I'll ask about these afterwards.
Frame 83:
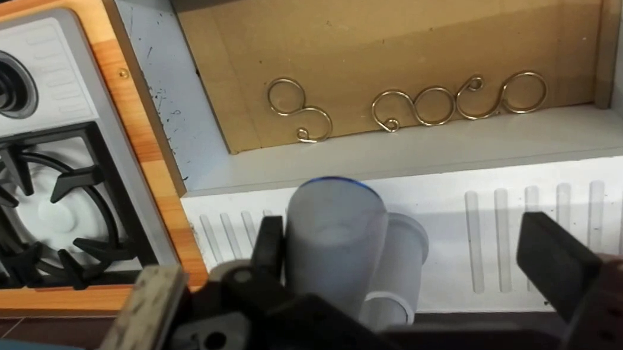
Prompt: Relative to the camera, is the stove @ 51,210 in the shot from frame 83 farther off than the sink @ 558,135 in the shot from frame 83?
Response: yes

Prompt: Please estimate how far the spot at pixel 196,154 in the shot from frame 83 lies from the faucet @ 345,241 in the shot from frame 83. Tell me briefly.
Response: About 0.274 metres.

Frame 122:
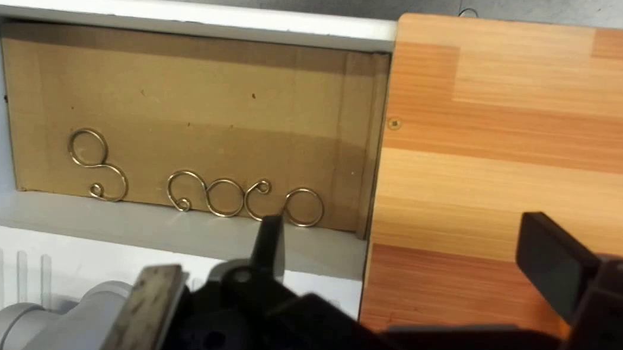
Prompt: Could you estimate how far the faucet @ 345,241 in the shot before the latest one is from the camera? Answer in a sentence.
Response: It's roughly 0.144 metres from the lens.

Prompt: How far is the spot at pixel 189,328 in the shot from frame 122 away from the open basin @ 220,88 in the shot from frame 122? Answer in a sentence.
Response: It's about 0.298 metres.

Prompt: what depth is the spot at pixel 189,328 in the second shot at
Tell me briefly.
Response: Estimated at 0.108 metres.

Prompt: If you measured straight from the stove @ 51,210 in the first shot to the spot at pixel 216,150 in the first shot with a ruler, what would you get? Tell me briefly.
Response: 0.145 metres or so.

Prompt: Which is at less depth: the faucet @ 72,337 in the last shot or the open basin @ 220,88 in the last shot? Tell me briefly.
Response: Should be the faucet.

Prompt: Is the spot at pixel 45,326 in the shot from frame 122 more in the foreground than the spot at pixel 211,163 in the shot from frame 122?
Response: yes

